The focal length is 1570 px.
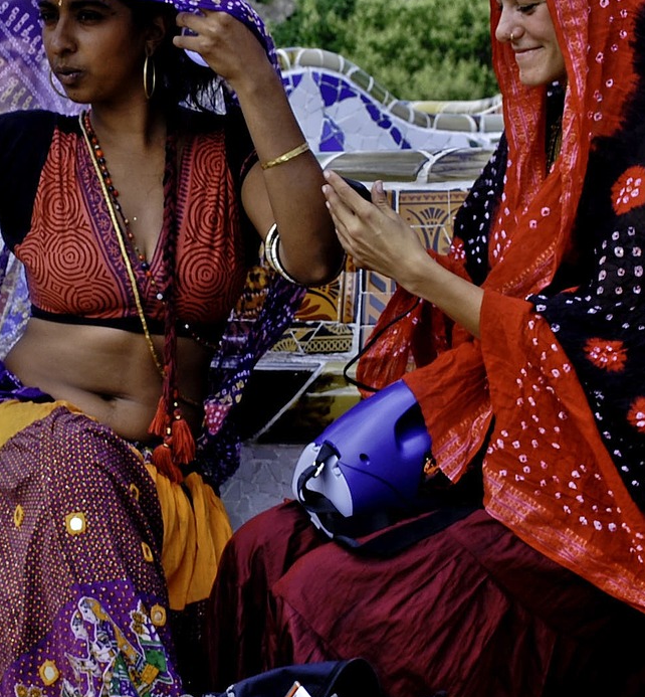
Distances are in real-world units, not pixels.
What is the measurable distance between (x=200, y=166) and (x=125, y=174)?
0.15 meters

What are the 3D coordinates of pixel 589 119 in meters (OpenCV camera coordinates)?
(0.45, -0.38, 2.62)

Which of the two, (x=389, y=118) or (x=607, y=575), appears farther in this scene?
(x=389, y=118)

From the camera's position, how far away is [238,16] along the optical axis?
113 inches

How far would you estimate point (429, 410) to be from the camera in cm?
283

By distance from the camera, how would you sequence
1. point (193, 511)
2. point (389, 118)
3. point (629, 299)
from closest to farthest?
point (629, 299)
point (193, 511)
point (389, 118)

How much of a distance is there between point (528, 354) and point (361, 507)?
17.5 inches

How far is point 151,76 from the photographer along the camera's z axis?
3.09 meters

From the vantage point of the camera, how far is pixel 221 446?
10.9 ft

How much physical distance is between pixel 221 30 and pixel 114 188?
444 millimetres

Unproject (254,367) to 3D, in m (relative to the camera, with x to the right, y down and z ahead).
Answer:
(-0.15, 0.04, 3.52)

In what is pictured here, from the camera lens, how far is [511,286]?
9.21 feet

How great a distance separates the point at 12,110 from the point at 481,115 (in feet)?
9.96

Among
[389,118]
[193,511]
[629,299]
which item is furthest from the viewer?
[389,118]

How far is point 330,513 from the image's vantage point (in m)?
2.87

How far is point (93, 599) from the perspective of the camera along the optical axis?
2.75 meters

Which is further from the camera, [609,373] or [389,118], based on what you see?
[389,118]

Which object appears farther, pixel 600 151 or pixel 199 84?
pixel 199 84

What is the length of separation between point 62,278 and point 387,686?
3.28 ft

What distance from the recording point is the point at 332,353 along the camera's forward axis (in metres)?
3.71

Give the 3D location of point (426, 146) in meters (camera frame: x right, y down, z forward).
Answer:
(0.41, -0.79, 6.13)

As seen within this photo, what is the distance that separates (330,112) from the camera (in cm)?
603

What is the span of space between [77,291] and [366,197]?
591mm
